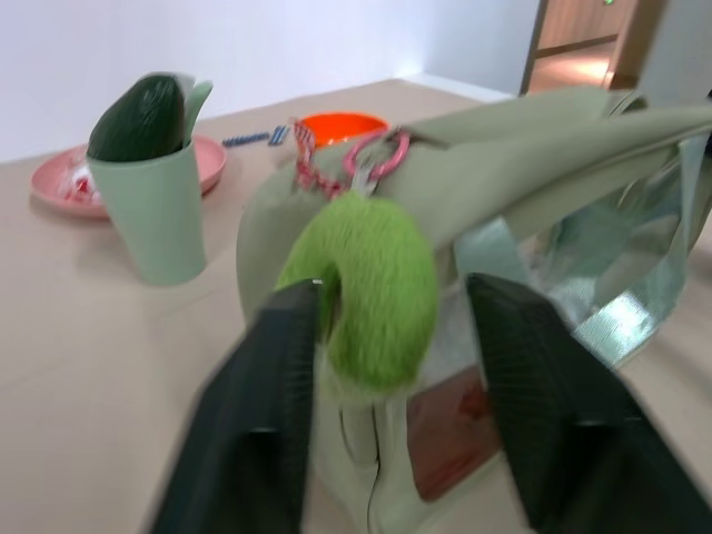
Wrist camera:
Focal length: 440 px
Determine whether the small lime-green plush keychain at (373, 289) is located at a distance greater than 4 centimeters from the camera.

Yes.

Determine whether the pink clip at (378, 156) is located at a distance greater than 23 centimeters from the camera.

No.

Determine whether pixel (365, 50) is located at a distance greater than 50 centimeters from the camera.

Yes.

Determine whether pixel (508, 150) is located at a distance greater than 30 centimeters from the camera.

No.

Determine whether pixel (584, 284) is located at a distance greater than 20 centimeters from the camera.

Yes.

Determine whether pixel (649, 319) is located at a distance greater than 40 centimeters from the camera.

No.

